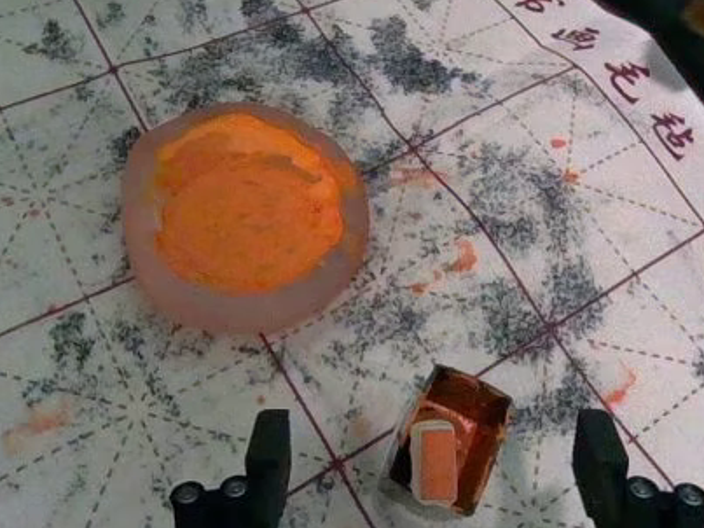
Q: the depth at the small box seen at (486, 406)? (Unit: centimetres) Tell me briefly.
A: Around 21.5 centimeters.
Q: Report the depth value at the spot at (287, 16). (Unit: centimetres) Tell me briefly.
A: Approximately 33.9 centimeters.
Q: What's the camera depth reading for the dish seen at (240, 310)? (Unit: centimetres) Tell me briefly.
A: About 25.2 centimeters.
Q: Check whether the distance from the camera to the spot at (200, 268) is below 55 centimeters.
A: Yes
Q: If I'm looking through this camera, how far away is the spot at (490, 217)? (Unit: centimetres) Tell me briefly.
A: 28.7 centimeters, roughly.
